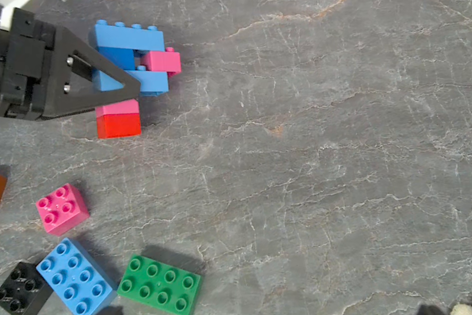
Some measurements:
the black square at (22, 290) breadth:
1.5 inches.
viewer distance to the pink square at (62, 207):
11.9 inches.
